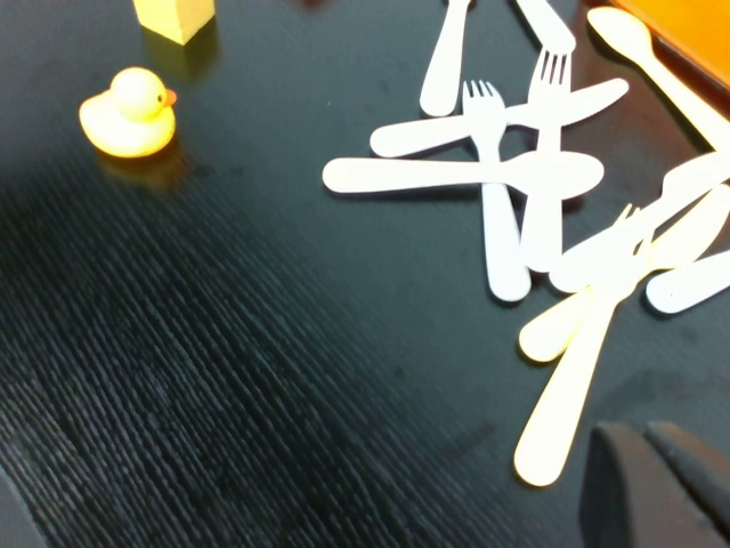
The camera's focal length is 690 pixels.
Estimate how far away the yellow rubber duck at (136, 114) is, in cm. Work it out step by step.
Real size ~ 5.0 cm
Edge pixels: (97, 147), (166, 89)
Size in pixels = sqrt((166 - 97)**2 + (147 - 89)**2) = 90 px
Depth = focal length * real size / size in pixels = 690 * 5.0 / 90 = 38.3 cm
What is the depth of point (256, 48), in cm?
44.3
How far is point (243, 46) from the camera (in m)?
0.443
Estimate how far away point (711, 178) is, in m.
0.409
